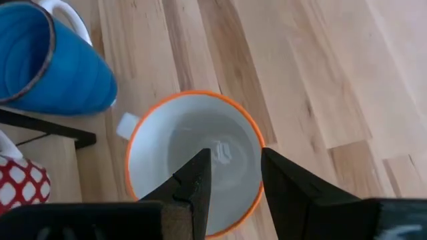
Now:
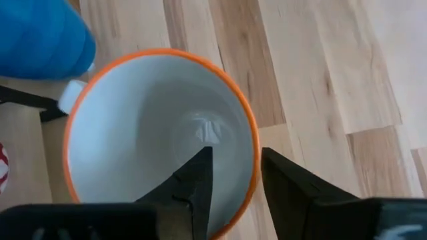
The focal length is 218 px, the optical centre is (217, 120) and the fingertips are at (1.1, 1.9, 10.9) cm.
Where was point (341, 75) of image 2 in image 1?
[319, 102]
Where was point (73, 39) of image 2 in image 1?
[103, 82]
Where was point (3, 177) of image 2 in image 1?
[46, 197]
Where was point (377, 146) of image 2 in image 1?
[354, 158]
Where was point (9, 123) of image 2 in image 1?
[51, 151]
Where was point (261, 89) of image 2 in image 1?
[254, 115]
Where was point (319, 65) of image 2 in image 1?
[301, 95]
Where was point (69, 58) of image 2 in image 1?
[99, 97]
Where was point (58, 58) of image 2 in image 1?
[92, 98]
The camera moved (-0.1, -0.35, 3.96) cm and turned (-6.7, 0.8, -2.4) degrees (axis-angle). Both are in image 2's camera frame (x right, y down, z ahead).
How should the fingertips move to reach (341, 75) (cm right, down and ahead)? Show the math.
Same point in image 1: (319, 102)
Lens distortion: small
Corrected for the turn = (319, 102) rotated by (6.7, -0.8, 2.4) degrees = (318, 80)
Parallax in x = 318 - 341 = -23 px
Pixels from centre = 318 - 217 = 101 px
Depth = (focal length * move right - pixels from centre * move ahead) / parallax = (218 * (-0.1) - 101 * 3.96) / (-23) = (-21.8 - 399.96) / (-23) = -421.76 / (-23) = 18.3 cm
Right of the camera = (x - centre x) * depth / focal length = (341 - 217) * 18.3 / 218 = 10.4 cm
Down from the camera = (y - centre y) * depth / focal length = (75 - 120) * 18.3 / 218 = -3.8 cm
Offset = (right, down, depth) - fingertips = (10.4, -3.8, 18.3) - (1.1, 1.9, 10.9) = (9.3, -5.7, 7.4) cm
If I closed now, would that point be between the fingertips? no
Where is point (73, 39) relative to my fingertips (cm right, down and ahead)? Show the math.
Same point in image 1: (103, 82)
Lens distortion: small
Corrected for the turn = (103, 82) rotated by (6.7, -0.8, 2.4) degrees = (98, 50)
Parallax in x = 98 - 73 = 25 px
Pixels from centre = 98 - 217 = -119 px
Depth = (focal length * move right - pixels from centre * move ahead) / parallax = (218 * (-0.1) - (-119) * 3.96) / 25 = (-21.8 - (-471.24)) / 25 = 449.44 / 25 = 18.0 cm
Right of the camera ≈ -12.0 cm
Down from the camera ≈ -6.8 cm
Offset = (right, down, depth) - fingertips = (-12.0, -6.8, 18.0) - (1.1, 1.9, 10.9) = (-13.1, -8.7, 7.1) cm
If I closed now, would that point be between the fingertips? no
